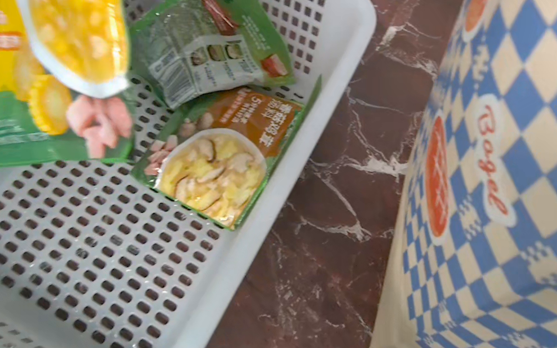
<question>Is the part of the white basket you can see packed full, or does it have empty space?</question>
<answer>It has empty space</answer>
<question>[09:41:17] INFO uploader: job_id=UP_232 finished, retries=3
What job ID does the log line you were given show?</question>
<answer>UP_232</answer>
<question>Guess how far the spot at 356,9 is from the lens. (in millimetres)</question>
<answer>294 mm</answer>
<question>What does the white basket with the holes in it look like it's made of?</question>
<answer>It looks like it's made of plastic.</answer>
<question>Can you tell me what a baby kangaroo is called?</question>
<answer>A baby kangaroo is called a joey.</answer>
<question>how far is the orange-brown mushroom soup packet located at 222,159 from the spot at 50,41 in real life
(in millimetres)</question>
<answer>166 mm</answer>
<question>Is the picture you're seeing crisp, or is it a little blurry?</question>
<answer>A little blurry</answer>
